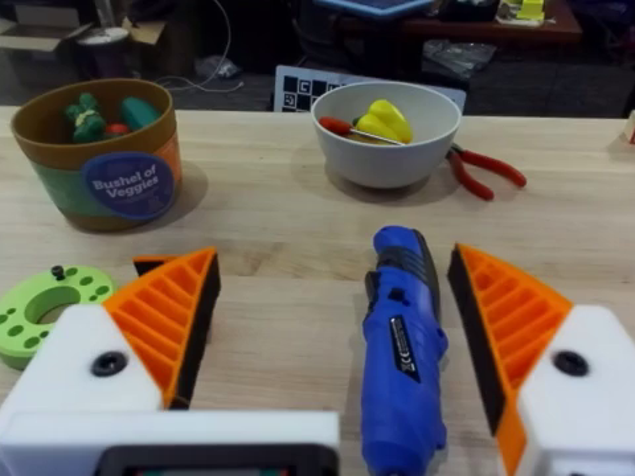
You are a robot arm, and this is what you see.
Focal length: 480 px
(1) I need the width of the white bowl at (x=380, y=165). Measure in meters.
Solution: Around 0.125 meters across.
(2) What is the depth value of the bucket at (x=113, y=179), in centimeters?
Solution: The camera is 41.0 centimeters from the bucket at (x=113, y=179).
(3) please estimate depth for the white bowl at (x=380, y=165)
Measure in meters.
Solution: Depth: 0.453 meters.
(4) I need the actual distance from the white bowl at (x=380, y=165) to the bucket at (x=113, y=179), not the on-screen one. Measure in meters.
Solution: About 0.235 meters, straight-line.
